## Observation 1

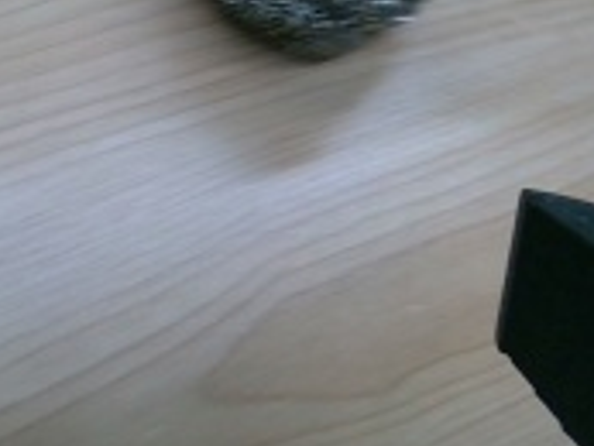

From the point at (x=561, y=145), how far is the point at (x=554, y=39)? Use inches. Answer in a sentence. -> The real-world distance between the point at (x=561, y=145) and the point at (x=554, y=39) is approximately 1.3 inches.
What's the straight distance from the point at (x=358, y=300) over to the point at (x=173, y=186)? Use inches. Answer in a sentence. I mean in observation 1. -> As the crow flies, the point at (x=358, y=300) to the point at (x=173, y=186) is 1.7 inches.
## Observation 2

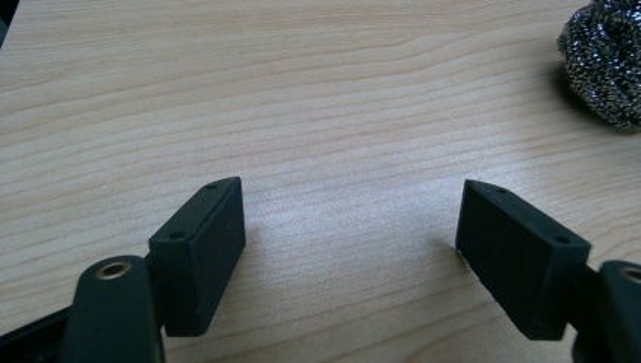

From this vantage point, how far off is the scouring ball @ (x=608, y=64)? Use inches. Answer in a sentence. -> The depth of the scouring ball @ (x=608, y=64) is 4.6 inches.
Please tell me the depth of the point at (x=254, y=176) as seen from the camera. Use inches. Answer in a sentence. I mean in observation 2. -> Along the camera's viewing axis, the point at (x=254, y=176) is 4.7 inches out.
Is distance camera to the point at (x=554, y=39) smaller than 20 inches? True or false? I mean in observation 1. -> true
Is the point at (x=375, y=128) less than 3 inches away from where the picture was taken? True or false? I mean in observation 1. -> false
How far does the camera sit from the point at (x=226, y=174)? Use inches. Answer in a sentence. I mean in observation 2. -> The point at (x=226, y=174) lies at roughly 4.7 inches from the camera.
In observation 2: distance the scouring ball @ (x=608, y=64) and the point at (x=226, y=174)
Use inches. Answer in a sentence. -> The Euclidean distance from the scouring ball @ (x=608, y=64) to the point at (x=226, y=174) measures 5.7 inches.
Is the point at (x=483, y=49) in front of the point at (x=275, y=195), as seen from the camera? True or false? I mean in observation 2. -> false
